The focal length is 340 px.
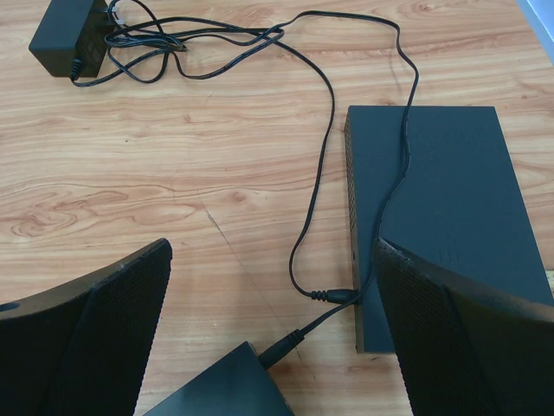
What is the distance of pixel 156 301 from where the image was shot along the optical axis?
13.4 cm

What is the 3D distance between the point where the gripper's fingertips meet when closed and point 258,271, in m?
0.065

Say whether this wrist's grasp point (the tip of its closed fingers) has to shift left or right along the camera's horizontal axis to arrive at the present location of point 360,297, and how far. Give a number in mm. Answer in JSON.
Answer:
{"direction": "right", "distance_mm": 48}

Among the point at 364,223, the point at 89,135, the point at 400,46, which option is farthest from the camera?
the point at 400,46

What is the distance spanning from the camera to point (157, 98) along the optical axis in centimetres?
27.7

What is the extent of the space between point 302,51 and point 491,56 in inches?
6.24

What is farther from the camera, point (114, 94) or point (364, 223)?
point (114, 94)

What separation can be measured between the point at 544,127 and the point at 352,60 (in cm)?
15.4

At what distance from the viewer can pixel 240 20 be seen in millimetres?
314

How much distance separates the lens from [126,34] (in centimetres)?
28.1

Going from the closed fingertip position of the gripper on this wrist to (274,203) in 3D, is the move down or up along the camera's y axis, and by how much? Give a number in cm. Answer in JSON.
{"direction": "up", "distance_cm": 2.3}

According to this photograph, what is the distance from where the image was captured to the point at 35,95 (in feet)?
0.936

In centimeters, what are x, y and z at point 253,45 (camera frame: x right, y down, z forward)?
(-1.8, -14.5, 30.0)

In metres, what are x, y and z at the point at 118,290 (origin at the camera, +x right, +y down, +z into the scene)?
(-0.047, 0.026, 0.101)

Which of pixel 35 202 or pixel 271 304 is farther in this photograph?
pixel 35 202

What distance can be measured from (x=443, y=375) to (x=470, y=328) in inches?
0.82

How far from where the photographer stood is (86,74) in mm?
286

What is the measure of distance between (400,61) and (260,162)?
0.499ft

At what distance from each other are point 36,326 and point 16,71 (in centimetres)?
33.0

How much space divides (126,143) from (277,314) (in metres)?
0.172

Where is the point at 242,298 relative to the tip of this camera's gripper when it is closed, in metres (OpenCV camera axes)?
(-0.017, 0.035, 0.054)

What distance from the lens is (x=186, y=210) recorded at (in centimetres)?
23.1

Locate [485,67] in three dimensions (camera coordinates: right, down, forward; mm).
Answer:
(175, -115, 273)

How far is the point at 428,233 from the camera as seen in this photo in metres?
0.190

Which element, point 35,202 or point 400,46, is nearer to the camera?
point 35,202

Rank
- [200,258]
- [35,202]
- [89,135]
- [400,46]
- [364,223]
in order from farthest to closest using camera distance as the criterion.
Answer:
[400,46]
[89,135]
[35,202]
[200,258]
[364,223]

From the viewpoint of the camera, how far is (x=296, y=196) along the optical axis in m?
0.231
